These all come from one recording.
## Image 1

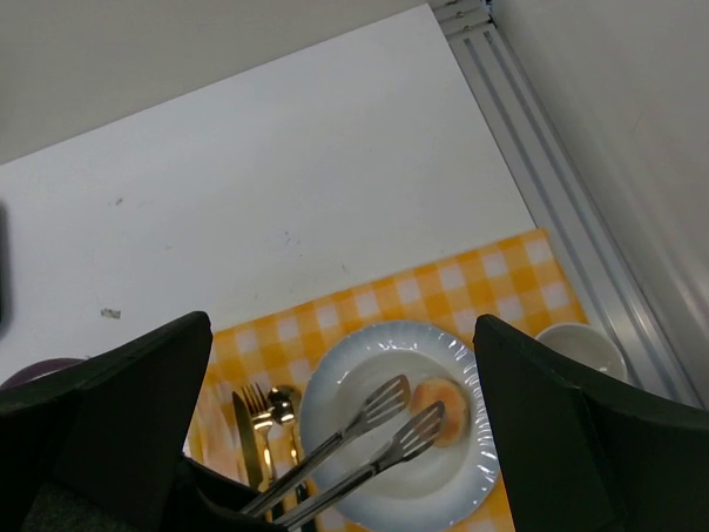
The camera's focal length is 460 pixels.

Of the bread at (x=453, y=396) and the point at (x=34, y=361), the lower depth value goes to the bread at (x=453, y=396).
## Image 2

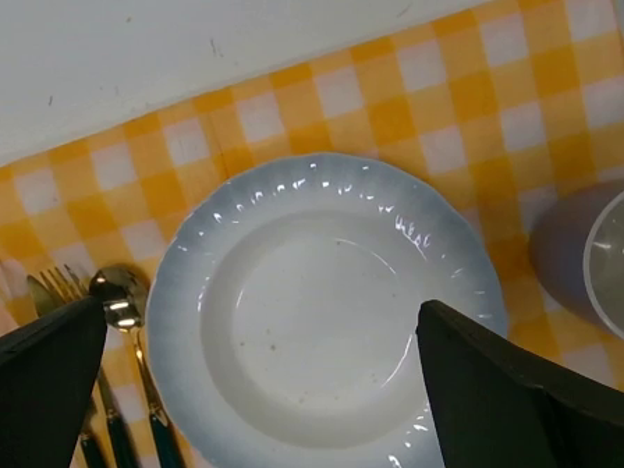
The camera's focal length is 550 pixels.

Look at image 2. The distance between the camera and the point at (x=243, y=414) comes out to thirty-three centimetres.
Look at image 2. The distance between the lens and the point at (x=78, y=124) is thirty-five centimetres.
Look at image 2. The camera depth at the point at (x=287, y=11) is thirty-five centimetres.
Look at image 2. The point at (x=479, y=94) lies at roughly thirty-three centimetres from the camera.
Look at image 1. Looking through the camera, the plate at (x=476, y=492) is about forty-three centimetres away.
